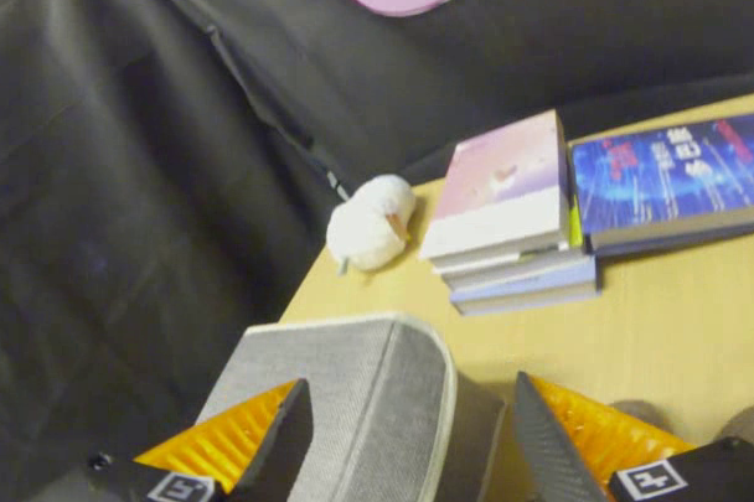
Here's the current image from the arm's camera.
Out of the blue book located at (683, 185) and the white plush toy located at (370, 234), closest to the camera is the blue book.
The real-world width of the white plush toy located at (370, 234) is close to 16.0 centimetres.
